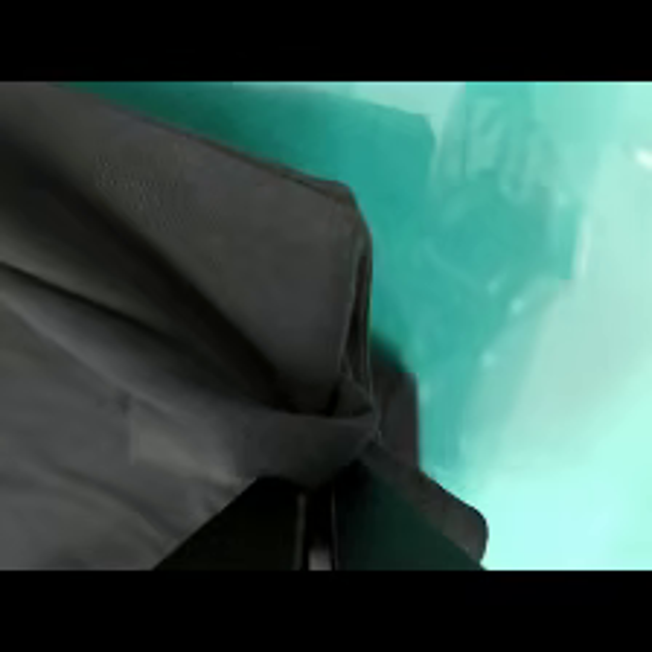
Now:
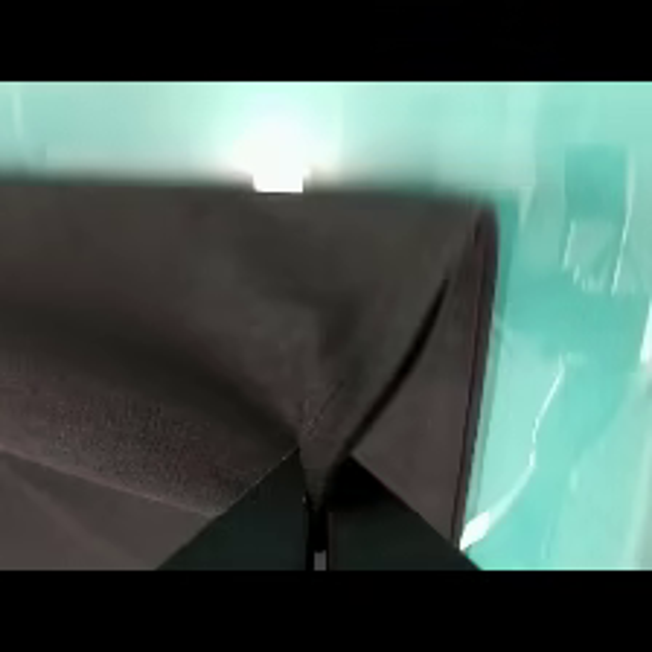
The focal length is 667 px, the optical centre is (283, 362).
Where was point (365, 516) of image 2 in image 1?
on the gripper
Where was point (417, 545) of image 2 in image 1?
on the gripper
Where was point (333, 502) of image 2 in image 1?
on the gripper
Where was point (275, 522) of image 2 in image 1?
on the gripper
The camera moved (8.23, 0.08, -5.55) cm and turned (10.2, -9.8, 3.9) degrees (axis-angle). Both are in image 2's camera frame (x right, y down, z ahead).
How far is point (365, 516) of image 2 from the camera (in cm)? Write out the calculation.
In image 1: it moves with the camera, so can't triangulate
Depth ~ 12.3 cm
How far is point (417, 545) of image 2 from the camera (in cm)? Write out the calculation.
In image 1: it moves with the camera, so can't triangulate
Depth ~ 11.1 cm
